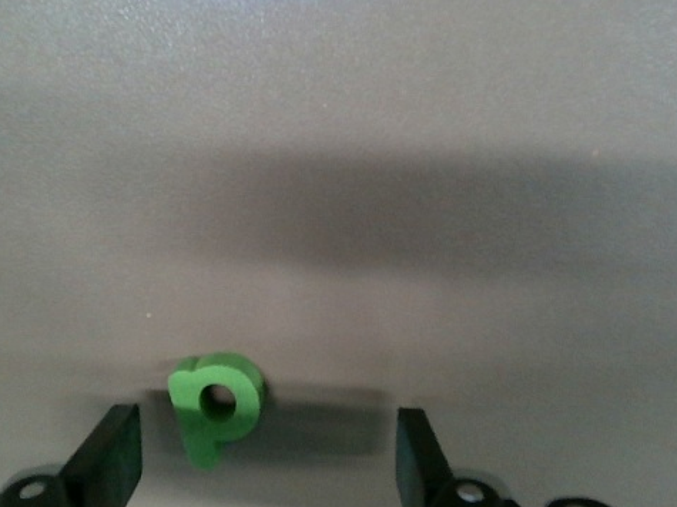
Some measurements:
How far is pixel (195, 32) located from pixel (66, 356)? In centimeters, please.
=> 10.0 centimeters
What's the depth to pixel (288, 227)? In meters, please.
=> 0.148 meters
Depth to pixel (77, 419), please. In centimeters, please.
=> 16.4 centimeters
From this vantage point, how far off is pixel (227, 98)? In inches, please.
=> 5.4 inches
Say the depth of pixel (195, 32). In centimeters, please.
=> 13.4 centimeters
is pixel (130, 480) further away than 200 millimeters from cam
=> no
